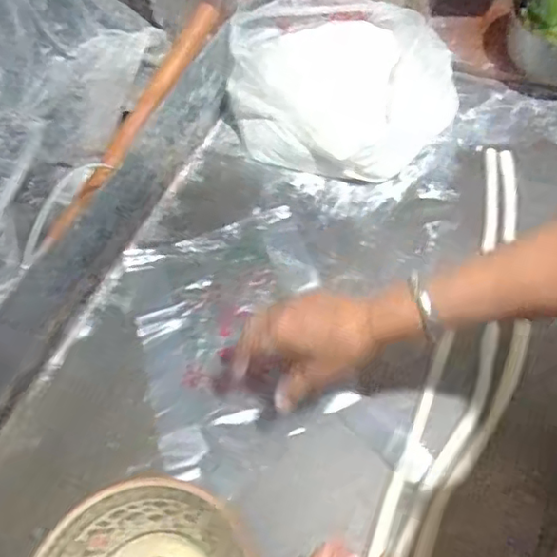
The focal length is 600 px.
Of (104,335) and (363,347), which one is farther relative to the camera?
(104,335)

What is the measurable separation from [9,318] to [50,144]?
0.205m

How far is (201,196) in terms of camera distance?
0.811 meters

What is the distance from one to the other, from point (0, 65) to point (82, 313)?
0.289 m

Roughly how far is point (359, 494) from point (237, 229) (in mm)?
339

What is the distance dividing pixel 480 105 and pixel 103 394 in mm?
634

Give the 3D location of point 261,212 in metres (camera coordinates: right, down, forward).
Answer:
(-0.019, -0.087, 0.757)

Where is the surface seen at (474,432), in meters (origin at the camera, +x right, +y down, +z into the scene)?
(0.197, 0.151, 0.599)

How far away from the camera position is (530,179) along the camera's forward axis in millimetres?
760

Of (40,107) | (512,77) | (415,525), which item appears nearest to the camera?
(415,525)

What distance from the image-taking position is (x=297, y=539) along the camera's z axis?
0.579 m

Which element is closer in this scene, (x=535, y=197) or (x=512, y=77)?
(x=535, y=197)

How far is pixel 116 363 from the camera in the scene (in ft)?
2.281

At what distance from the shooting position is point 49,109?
65.8 centimetres

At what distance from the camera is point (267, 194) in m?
0.798

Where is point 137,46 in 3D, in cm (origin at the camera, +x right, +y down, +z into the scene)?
(-16.1, -27.0, 67.9)

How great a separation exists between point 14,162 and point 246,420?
36.5 centimetres

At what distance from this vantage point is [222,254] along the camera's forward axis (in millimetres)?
750

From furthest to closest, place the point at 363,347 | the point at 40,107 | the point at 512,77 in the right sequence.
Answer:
the point at 512,77, the point at 40,107, the point at 363,347

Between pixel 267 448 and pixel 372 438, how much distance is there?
0.107m

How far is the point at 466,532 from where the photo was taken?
1.855 ft

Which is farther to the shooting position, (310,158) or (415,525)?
(310,158)

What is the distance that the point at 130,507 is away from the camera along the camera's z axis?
57.4 cm
